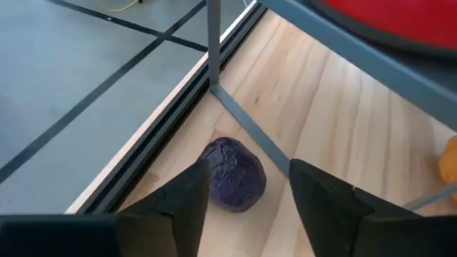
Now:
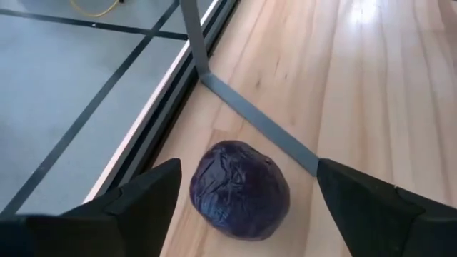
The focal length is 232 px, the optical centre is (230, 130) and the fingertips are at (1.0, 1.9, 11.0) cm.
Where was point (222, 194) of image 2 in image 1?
[219, 171]
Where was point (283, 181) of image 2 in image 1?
[263, 172]
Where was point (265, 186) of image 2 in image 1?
[249, 171]
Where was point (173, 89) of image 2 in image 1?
[187, 94]
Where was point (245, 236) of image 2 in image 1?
[230, 204]
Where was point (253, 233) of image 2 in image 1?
[236, 203]
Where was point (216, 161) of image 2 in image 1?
[217, 148]
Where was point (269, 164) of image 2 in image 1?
[255, 159]
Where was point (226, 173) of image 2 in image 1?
[223, 157]
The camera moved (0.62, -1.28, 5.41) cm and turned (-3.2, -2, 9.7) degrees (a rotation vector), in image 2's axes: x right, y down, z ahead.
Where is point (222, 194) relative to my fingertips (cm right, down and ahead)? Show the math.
Same point in image 1: (219, 171)
Lens distortion: small
Without the rotation = (219, 171) rotated by (3.2, 2, -9.7) degrees = (233, 158)
Parallax in y = 158 - 194 = -36 px
Pixels from centre = 158 - 130 = 28 px
Depth = (focal length * move down - pixels from centre * move ahead) / parallax = (232 * (-1.28) - 28 * 5.41) / (-36) = (-296.96 - 151.48) / (-36) = -448.44 / (-36) = 12.5 cm
Right of the camera = (x - centre x) * depth / focal length = (222 - 230) * 12.5 / 232 = -0.4 cm
Down from the camera = (y - centre y) * depth / focal length = (194 - 130) * 12.5 / 232 = 3.4 cm
Offset = (right, down, depth) - fingertips = (-0.4, 3.4, 12.5) - (1.0, 1.9, 11.0) = (-1.4, 1.5, 1.5) cm
Between the fingers? no
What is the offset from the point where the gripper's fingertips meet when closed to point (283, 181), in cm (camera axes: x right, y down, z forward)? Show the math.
Same point in image 1: (263, 172)
Lens distortion: small
Without the rotation = (263, 172) rotated by (3.2, 2, -9.7) degrees = (276, 152)
Parallax in y = 152 - 181 = -29 px
Pixels from centre = 152 - 130 = 22 px
Depth = (focal length * move down - pixels from centre * move ahead) / parallax = (232 * (-1.28) - 22 * 5.41) / (-29) = (-296.96 - 119.02) / (-29) = -415.98 / (-29) = 14.3 cm
Right of the camera = (x - centre x) * depth / focal length = (283 - 230) * 14.3 / 232 = 3.3 cm
Down from the camera = (y - centre y) * depth / focal length = (181 - 130) * 14.3 / 232 = 3.1 cm
Offset = (right, down, depth) - fingertips = (3.3, 3.1, 14.3) - (1.0, 1.9, 11.0) = (2.3, 1.2, 3.3) cm
Between the fingers? no
